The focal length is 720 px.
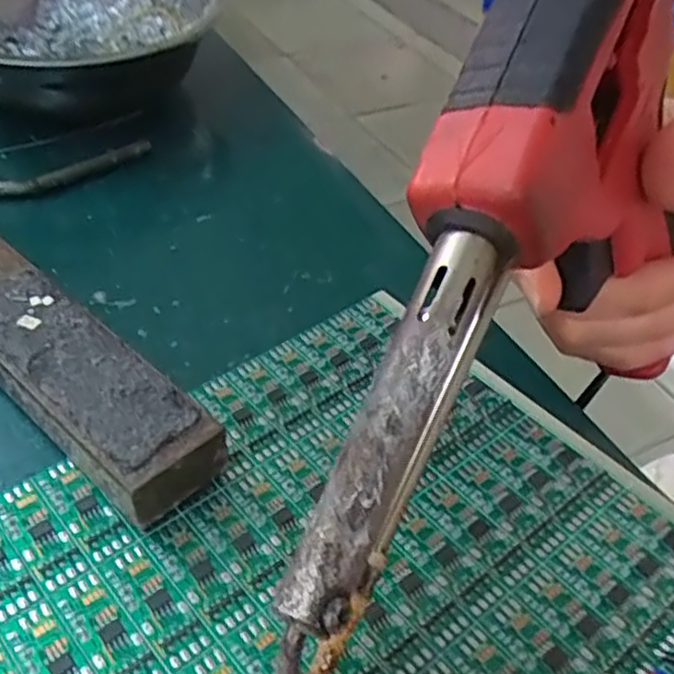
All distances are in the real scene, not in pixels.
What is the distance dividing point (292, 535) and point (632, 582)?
8.2cm

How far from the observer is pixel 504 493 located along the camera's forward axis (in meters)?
0.186

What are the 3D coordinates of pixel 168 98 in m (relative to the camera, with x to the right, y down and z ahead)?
(-0.072, -0.100, 0.315)

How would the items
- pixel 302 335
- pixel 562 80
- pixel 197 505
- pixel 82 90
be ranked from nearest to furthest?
pixel 562 80
pixel 197 505
pixel 302 335
pixel 82 90

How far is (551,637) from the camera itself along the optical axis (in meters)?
0.158

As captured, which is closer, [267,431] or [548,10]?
[548,10]

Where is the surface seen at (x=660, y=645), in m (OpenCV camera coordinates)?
(0.073, 0.070, 0.159)

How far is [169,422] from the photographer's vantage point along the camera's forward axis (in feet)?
0.551

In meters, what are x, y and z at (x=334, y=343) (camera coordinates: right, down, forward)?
(-0.001, 0.003, 0.222)

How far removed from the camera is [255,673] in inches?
5.73

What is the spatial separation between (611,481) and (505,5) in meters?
0.118

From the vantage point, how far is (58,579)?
157 mm

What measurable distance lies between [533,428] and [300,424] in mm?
65

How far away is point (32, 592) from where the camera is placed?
0.154 m

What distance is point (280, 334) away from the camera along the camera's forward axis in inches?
8.81

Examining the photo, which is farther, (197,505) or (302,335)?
(302,335)

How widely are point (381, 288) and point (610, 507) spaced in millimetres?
100

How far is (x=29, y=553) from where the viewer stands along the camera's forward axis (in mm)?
161

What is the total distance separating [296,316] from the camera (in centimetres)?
23.2

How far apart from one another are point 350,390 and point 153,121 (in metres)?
0.175

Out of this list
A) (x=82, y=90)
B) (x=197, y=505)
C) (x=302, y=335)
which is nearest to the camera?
(x=197, y=505)

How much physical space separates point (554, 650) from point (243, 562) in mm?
73

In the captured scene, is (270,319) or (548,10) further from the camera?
(270,319)
